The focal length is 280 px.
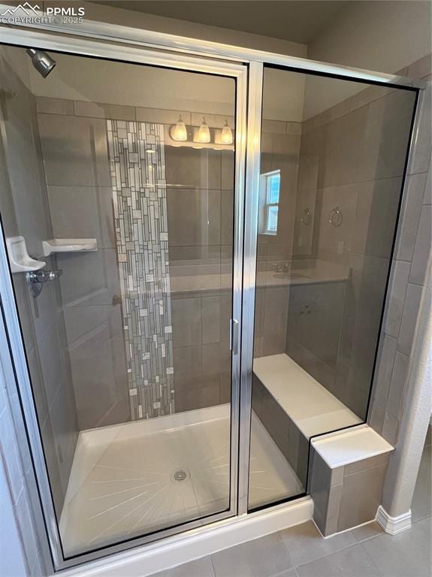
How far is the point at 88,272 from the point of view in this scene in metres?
1.65

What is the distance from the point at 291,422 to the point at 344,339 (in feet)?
1.91

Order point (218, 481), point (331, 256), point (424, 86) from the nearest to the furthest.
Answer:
1. point (424, 86)
2. point (218, 481)
3. point (331, 256)

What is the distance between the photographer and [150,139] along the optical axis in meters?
1.60

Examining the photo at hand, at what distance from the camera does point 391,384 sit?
1331 millimetres

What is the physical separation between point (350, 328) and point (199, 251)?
1022 millimetres

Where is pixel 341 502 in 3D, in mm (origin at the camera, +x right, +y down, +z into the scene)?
(587, 1000, 1312)

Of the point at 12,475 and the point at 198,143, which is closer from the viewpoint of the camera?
the point at 12,475

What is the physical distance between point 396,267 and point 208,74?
1.10 metres

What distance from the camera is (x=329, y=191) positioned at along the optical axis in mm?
1729

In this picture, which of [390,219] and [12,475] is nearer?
[12,475]

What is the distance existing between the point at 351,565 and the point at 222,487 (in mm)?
623

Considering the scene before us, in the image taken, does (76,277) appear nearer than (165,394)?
Yes

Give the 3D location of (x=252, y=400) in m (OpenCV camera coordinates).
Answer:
(0.16, 0.51, 1.26)

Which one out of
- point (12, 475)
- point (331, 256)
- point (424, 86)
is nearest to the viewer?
point (12, 475)

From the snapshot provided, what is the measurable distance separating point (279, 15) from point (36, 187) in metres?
1.64

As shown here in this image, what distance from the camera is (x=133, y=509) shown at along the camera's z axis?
4.61ft

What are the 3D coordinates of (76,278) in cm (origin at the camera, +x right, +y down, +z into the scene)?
(-81, -6, 163)

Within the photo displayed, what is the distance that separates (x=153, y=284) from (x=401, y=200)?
4.54 feet

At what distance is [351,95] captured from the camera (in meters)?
1.43

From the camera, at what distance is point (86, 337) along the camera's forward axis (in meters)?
1.70

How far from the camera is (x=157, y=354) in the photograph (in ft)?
6.20

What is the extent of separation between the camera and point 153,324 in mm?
1844
